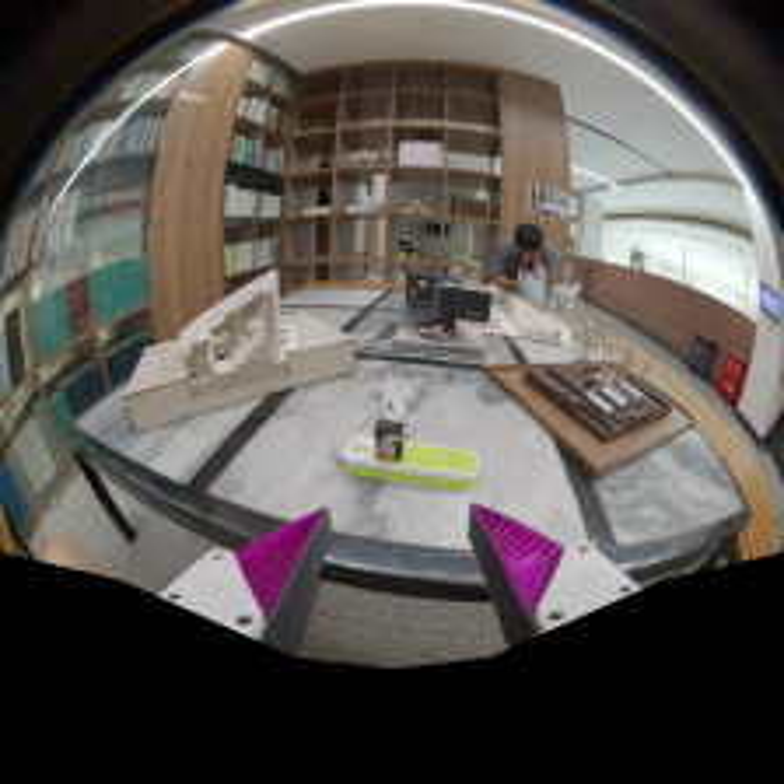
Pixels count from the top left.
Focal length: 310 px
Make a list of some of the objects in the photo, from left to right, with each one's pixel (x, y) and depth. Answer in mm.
1. white architectural model: [243, 348], 605 mm
2. white cable: [393, 390], 607 mm
3. green power strip: [421, 463], 423 mm
4. brown wooden board: [596, 456], 465 mm
5. brown architectural model: [610, 400], 580 mm

